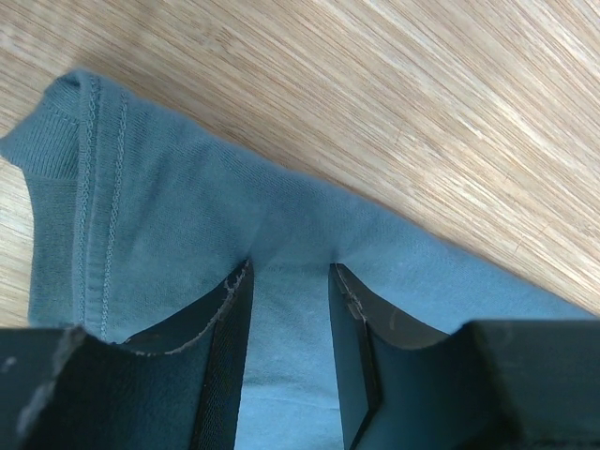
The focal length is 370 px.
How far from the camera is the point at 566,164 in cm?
16.1

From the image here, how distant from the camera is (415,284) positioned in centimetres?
16.4

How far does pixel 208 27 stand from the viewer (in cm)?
12.1

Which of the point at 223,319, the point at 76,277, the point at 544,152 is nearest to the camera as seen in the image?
the point at 223,319

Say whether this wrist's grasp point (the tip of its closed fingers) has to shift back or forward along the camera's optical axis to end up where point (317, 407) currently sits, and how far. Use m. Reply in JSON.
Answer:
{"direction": "forward", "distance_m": 0.033}

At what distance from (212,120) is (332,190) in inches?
2.01

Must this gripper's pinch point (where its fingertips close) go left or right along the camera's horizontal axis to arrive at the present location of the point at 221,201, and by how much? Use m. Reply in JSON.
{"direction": "left", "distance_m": 0.026}

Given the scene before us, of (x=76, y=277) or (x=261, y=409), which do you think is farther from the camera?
(x=261, y=409)

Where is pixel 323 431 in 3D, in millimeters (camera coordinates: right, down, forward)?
(12, 105, 188)

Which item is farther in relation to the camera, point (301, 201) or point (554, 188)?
point (554, 188)

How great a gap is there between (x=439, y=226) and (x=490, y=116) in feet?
0.162

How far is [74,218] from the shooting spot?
0.128 metres

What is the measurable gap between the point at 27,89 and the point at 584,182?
225mm

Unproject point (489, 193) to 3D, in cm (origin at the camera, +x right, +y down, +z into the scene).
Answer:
(8.3, -1.5, 16.0)

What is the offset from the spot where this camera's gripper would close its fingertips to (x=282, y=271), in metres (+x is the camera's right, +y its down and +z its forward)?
(-0.004, 0.000, 0.002)

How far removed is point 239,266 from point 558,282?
16.1 centimetres

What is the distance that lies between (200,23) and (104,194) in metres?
0.065

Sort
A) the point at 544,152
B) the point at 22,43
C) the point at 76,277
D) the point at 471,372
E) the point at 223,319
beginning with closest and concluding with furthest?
1. the point at 471,372
2. the point at 223,319
3. the point at 22,43
4. the point at 76,277
5. the point at 544,152

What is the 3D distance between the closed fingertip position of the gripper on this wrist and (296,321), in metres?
0.026

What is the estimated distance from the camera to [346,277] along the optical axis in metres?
0.126

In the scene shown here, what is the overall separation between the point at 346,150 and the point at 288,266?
0.170 ft

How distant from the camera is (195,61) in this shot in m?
0.124

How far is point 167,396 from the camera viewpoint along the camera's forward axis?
0.053 metres

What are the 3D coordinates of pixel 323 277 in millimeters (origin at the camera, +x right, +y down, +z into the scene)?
(10, 21, 155)

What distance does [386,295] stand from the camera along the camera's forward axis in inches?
6.48

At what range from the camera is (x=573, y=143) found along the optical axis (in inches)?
6.23

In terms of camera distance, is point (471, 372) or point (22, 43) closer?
point (471, 372)
